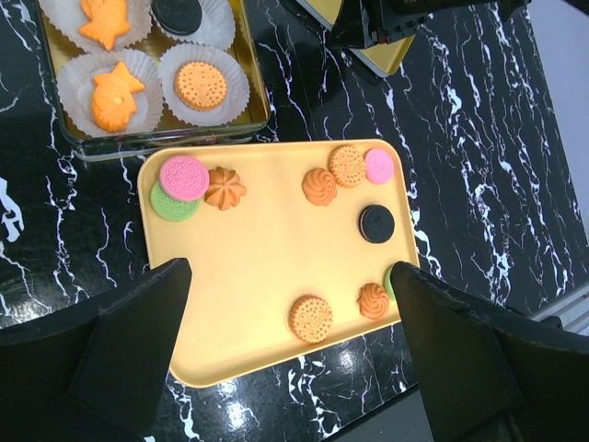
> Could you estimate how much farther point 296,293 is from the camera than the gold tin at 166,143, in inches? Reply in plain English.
2.6 inches behind.
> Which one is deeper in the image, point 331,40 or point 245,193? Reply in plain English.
That's point 331,40.
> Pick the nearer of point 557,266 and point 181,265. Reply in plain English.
Point 181,265 is the nearer one.
